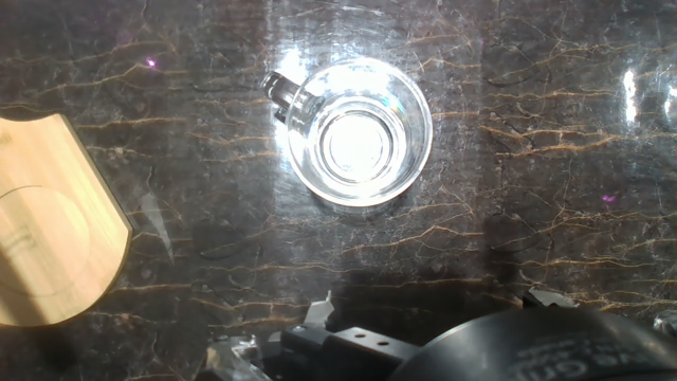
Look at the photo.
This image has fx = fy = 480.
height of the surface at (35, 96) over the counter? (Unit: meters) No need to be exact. Its height is 0.00m.
